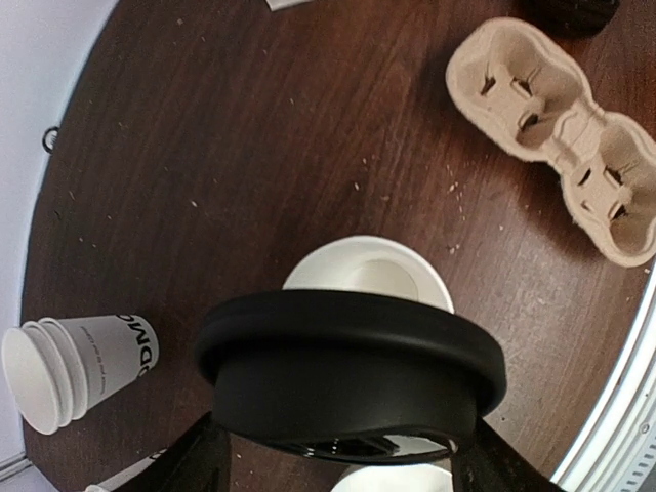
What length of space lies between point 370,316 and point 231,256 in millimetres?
255

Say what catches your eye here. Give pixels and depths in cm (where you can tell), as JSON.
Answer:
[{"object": "lidless white cup", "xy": [367, 273]}, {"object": "black lid", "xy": [349, 359], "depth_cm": 6.0}]

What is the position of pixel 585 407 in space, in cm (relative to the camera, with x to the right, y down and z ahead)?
(22.1, 13.5, 23.3)

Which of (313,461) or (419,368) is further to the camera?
(313,461)

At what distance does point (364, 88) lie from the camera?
26.8 centimetres

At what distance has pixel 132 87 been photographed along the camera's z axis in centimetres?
31.9

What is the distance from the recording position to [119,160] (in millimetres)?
322

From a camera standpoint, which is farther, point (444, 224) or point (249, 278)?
point (249, 278)

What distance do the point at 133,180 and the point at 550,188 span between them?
1.302ft

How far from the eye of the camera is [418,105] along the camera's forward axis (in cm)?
26.0

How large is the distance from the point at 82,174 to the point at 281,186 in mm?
273

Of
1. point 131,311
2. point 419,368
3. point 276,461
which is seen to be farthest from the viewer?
point 131,311

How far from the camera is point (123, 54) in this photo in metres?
0.325

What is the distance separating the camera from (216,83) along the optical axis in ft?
0.970

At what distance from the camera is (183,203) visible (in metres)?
0.304

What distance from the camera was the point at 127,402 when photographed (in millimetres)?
328

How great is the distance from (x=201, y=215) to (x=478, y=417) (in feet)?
0.927

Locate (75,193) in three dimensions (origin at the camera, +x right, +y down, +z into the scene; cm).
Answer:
(-32.5, -7.8, 33.9)
